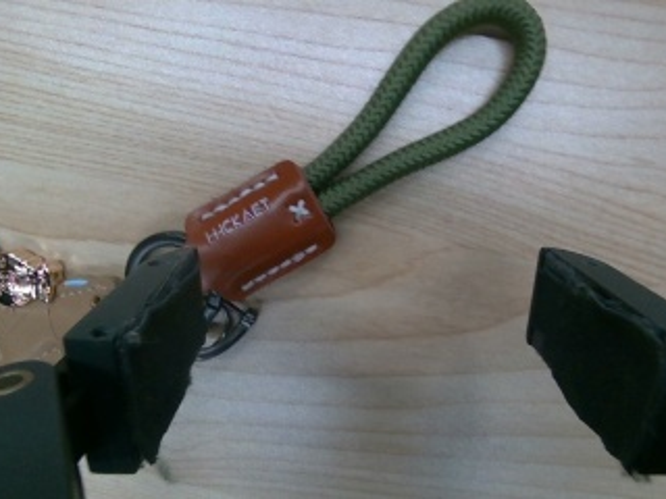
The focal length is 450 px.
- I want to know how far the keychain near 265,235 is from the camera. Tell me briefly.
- The depth is 110 millimeters.
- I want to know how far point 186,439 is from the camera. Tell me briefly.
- The depth is 134 millimeters.
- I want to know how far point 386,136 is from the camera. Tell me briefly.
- The depth is 117 millimeters.
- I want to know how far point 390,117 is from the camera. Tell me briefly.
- The depth is 112 millimeters.
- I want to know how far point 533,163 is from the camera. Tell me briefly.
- The depth is 117 millimeters.
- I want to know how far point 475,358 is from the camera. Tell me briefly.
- The depth is 126 millimeters.
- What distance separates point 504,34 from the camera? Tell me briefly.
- Close to 112 millimeters.
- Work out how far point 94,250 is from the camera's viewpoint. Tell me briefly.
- Somewhere near 125 millimeters.
